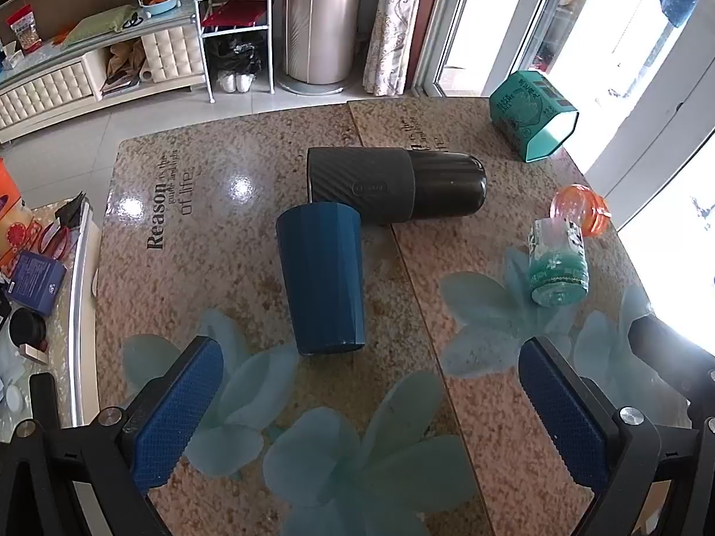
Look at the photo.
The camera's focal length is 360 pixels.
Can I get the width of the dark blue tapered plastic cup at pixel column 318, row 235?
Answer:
Best guess: 6.2 centimetres.
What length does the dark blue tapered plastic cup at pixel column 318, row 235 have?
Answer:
It comes to about 11.8 centimetres.
